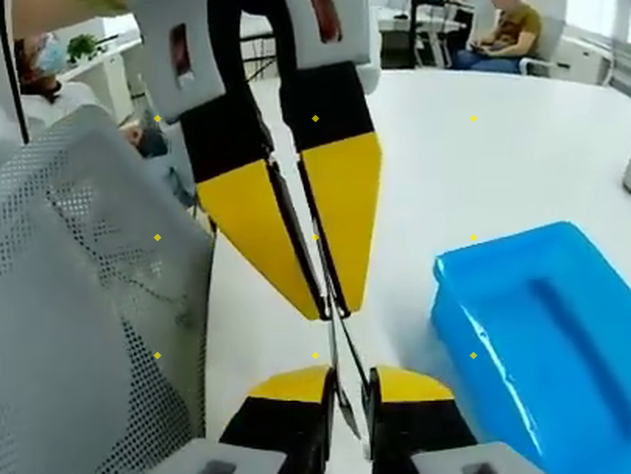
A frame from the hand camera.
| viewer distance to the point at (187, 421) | 18 cm |
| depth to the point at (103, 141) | 20 cm |
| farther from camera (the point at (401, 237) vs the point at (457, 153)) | The point at (457, 153) |
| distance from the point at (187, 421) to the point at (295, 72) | 21 cm |
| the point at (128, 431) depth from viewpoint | 14 cm |
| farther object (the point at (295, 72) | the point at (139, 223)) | The point at (139, 223) |
